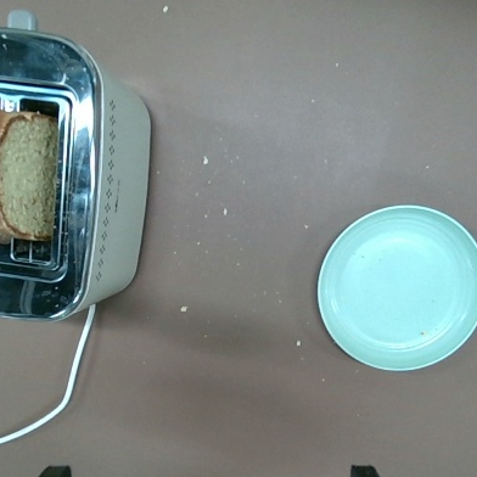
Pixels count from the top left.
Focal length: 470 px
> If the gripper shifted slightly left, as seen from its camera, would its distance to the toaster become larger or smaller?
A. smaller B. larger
A. smaller
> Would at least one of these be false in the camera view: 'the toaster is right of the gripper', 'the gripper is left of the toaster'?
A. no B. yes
B. yes
